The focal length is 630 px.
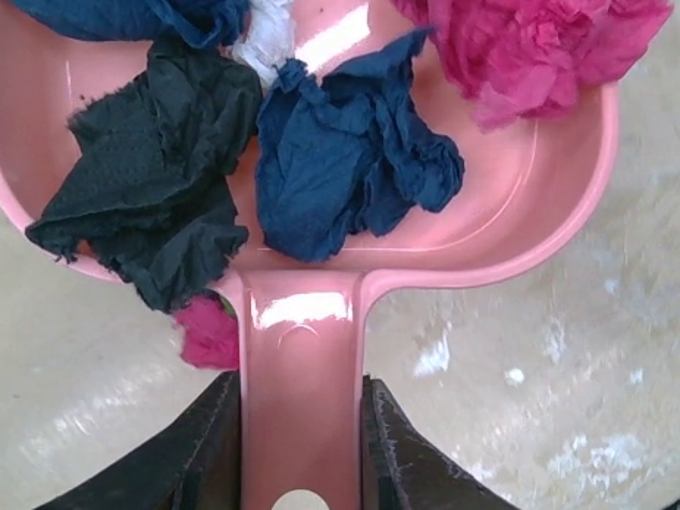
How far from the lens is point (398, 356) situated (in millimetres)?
356

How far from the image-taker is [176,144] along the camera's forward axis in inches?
5.30

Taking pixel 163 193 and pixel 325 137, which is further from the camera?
pixel 325 137

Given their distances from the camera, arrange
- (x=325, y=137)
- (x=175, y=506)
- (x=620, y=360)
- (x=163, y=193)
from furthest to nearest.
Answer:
(x=620, y=360) → (x=325, y=137) → (x=163, y=193) → (x=175, y=506)

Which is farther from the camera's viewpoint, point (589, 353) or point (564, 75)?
point (589, 353)

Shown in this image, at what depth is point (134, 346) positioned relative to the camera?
354 millimetres

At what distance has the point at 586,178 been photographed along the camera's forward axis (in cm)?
14.6

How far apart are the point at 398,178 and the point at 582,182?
1.68 inches

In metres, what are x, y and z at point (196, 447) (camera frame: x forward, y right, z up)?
(0.095, -0.022, -0.030)

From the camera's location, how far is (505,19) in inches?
5.83

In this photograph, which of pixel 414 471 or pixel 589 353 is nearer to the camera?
pixel 414 471

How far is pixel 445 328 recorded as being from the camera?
0.359 metres

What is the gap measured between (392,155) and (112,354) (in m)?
0.259

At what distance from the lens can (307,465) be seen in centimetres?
12.8

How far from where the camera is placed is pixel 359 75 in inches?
5.87

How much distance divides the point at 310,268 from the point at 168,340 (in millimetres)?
219

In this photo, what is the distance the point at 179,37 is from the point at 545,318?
0.904 feet

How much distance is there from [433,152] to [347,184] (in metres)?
0.024

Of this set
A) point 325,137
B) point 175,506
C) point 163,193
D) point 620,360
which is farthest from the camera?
point 620,360

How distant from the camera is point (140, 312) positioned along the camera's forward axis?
0.356 meters

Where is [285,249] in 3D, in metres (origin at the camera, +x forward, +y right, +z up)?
(0.154, -0.013, 0.001)

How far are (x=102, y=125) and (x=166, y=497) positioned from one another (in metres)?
0.088

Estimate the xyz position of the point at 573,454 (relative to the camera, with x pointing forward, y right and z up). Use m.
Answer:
(0.353, 0.132, -0.113)
